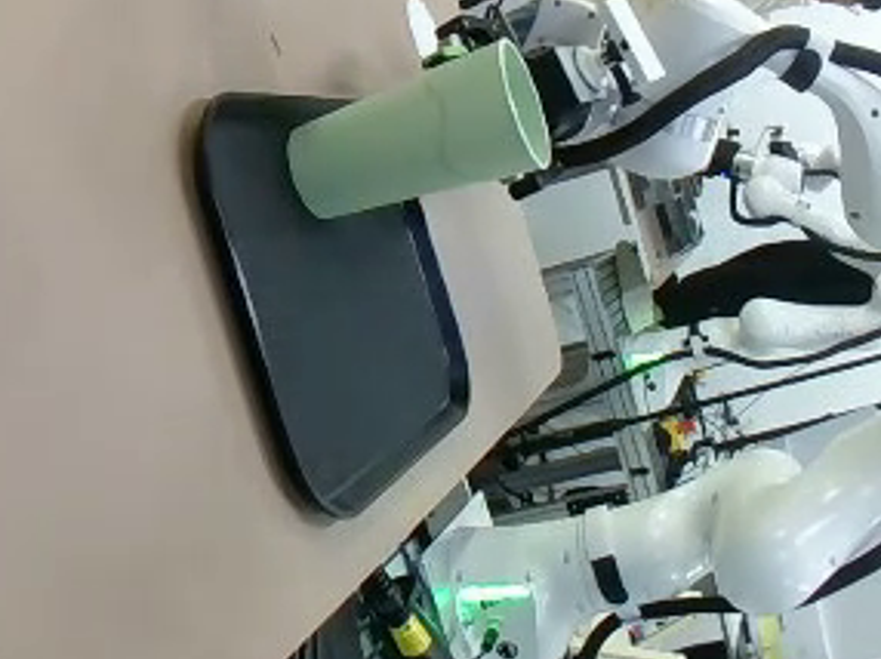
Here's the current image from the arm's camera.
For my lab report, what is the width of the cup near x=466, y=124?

Approximately 6.9 cm

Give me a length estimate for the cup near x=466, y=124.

Approximately 16.9 cm

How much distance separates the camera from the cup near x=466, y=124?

Approximately 65.2 cm

